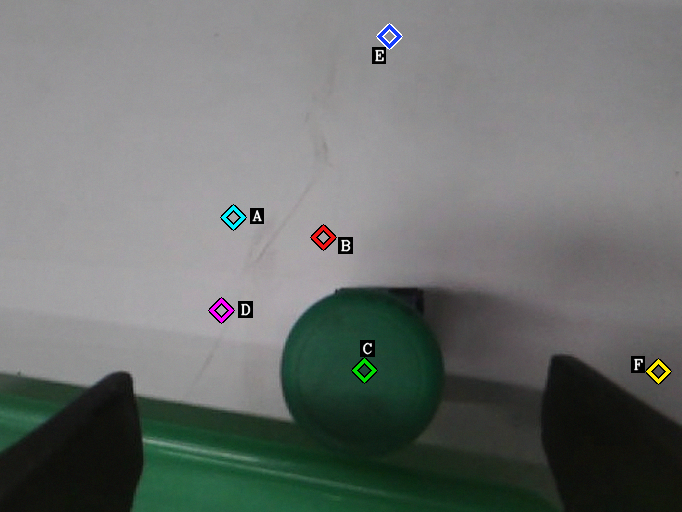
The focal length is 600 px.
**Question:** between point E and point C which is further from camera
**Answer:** point E

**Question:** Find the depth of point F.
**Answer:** 20.7 centimeters

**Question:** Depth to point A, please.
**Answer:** 22.8 centimeters

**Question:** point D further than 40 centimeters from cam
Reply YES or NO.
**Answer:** NO

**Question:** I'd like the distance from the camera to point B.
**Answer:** 22.3 centimeters

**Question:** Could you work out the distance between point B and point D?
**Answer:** 4.7 centimeters

